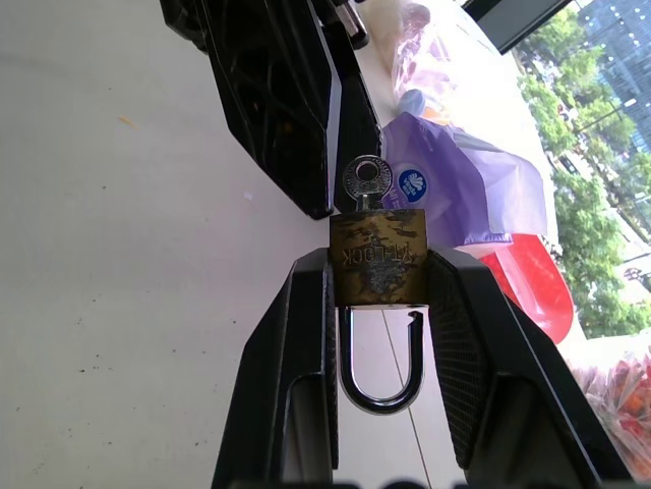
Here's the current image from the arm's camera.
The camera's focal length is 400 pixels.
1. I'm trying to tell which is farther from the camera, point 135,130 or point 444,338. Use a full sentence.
Depth comparison of point 135,130 and point 444,338: the farther is point 135,130.
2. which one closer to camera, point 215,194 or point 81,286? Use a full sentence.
Measured from the camera, the closer of point 215,194 and point 81,286 is point 81,286.
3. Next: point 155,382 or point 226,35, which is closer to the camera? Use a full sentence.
Between point 155,382 and point 226,35, the one more in the foreground is point 226,35.
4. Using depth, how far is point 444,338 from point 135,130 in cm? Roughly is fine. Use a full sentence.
Point 135,130 lies at a distance from point 444,338 of about 22 centimetres.
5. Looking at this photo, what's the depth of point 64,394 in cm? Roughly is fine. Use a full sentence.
The range from the camera to point 64,394 is 16 centimetres.
